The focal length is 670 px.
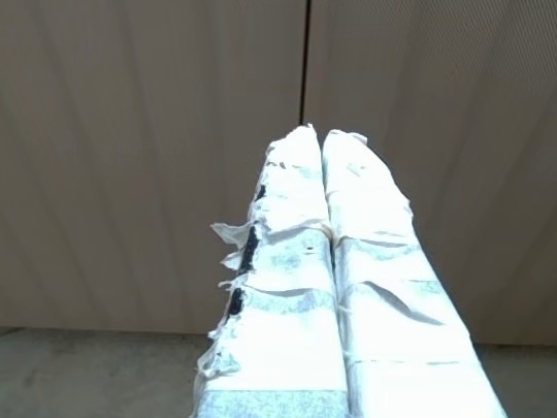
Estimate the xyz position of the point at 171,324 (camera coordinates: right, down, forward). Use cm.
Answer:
(-11.3, 12.2, 71.0)

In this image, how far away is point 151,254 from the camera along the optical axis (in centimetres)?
57.8

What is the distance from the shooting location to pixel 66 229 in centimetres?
54.3

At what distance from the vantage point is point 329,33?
35.7cm

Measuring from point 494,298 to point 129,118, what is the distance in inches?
15.54

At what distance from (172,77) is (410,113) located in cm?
14.5

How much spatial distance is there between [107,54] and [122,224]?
0.190 m

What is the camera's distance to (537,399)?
0.752 m

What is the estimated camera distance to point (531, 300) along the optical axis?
2.099 feet

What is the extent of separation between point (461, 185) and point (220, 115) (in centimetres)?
18.2

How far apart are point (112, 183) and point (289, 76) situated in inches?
6.70

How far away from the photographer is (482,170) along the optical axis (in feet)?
1.520

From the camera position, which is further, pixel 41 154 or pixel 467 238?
pixel 467 238

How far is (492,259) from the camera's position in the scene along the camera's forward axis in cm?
57.3

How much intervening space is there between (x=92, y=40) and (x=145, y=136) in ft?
0.281

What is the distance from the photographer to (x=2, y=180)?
1.587 ft

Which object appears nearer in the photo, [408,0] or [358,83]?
[408,0]

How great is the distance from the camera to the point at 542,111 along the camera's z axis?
16.12 inches

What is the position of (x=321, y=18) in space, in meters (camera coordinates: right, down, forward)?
(0.022, -0.099, 0.347)

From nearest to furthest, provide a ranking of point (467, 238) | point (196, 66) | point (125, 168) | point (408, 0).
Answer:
point (408, 0)
point (196, 66)
point (125, 168)
point (467, 238)

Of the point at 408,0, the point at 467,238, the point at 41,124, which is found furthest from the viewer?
the point at 467,238

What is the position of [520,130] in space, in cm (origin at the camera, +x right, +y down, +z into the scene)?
(15.3, -5.0, 42.5)

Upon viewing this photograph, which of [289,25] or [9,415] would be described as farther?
[9,415]
